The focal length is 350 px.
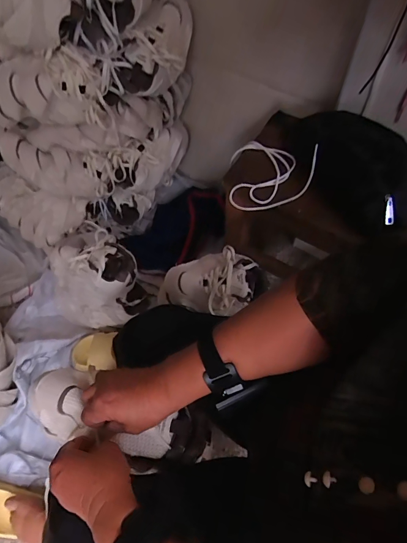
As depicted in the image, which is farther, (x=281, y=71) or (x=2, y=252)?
(x=2, y=252)

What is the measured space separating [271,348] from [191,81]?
0.863 metres

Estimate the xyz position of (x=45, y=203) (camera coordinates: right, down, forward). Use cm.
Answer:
(-39.8, -16.4, 90.7)

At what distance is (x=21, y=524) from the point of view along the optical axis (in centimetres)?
65.0

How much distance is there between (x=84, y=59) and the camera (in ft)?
2.422

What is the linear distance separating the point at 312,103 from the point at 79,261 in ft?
2.012

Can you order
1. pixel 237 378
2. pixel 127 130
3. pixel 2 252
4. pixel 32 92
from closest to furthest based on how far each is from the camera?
pixel 237 378
pixel 32 92
pixel 127 130
pixel 2 252

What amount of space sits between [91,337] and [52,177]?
395 mm

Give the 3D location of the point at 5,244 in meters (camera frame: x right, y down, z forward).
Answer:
(-0.607, -0.075, 1.084)

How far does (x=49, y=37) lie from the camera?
69.4 cm

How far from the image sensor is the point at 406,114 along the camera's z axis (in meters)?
0.626

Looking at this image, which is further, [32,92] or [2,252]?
[2,252]

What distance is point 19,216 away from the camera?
95.7 centimetres

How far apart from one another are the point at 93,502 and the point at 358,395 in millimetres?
256

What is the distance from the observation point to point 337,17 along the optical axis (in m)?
0.606

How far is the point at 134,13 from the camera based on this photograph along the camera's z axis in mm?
747

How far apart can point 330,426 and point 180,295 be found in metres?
0.528

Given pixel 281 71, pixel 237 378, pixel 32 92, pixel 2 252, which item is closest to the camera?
pixel 237 378

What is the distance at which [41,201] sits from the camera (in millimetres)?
955

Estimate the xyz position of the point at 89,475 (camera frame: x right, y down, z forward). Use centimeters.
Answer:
(-11.2, 20.1, 32.2)

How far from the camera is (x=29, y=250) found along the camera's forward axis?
41.64 inches

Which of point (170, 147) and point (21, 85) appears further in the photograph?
point (170, 147)

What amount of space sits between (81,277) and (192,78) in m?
0.599
